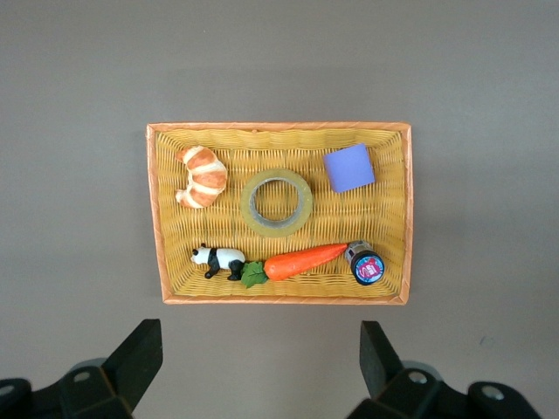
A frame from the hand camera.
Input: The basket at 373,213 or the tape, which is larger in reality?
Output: The basket
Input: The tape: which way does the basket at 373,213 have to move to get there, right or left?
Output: Left
